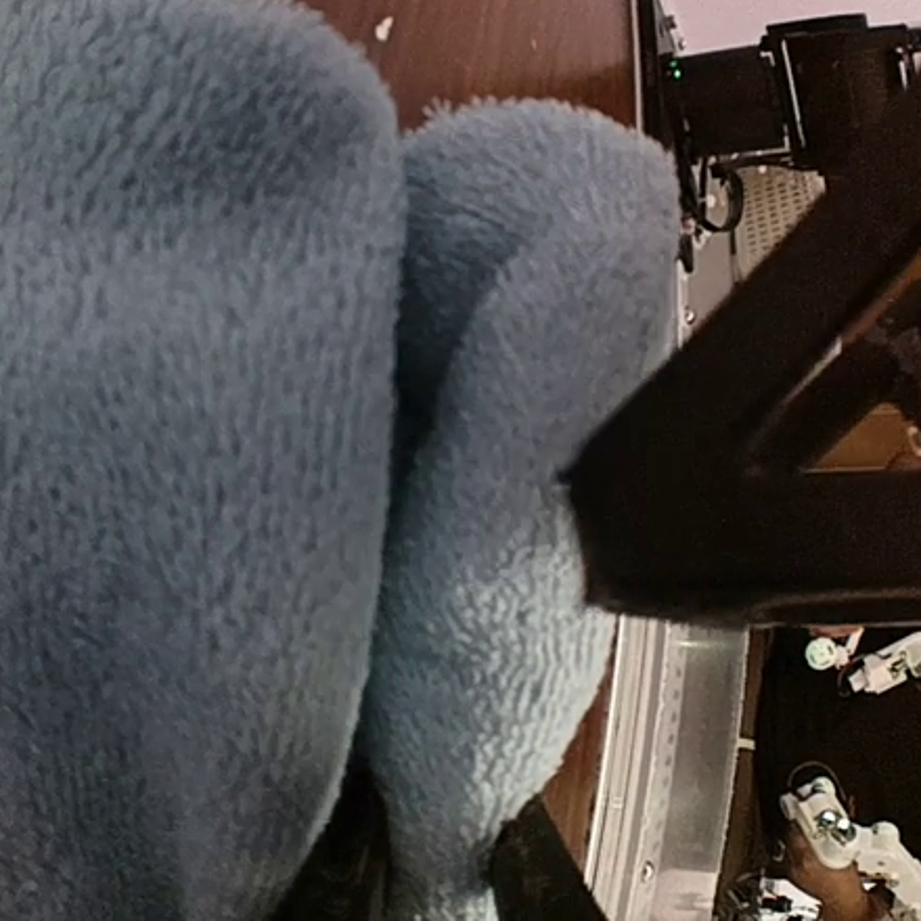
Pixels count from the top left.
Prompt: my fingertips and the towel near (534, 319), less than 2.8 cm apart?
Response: no

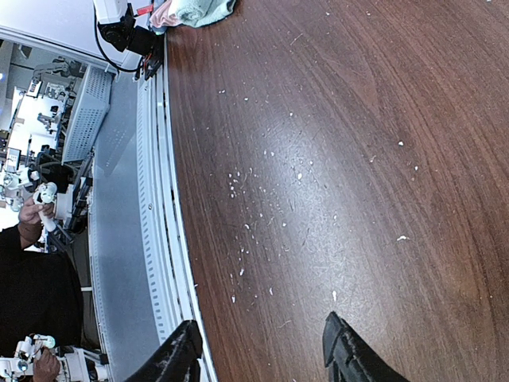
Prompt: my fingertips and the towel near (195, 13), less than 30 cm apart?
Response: no

